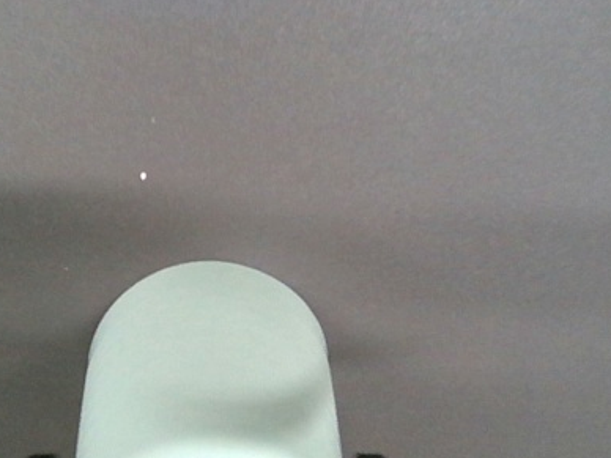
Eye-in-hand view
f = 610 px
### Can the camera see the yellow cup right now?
Nope.

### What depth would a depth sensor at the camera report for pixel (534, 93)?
Approximately 7 inches.

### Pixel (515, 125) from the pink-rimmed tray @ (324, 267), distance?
Not in the image.

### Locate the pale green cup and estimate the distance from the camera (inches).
(203, 441), 4 inches

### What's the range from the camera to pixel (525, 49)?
Approximately 7 inches.

